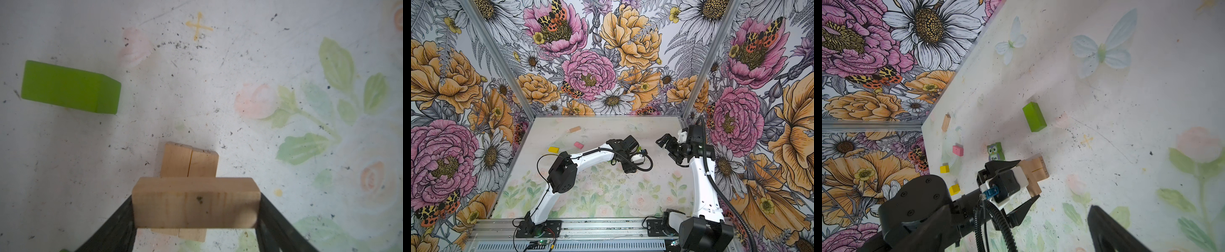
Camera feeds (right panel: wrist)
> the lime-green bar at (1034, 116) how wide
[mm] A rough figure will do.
38
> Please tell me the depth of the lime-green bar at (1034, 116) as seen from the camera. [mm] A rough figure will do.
321
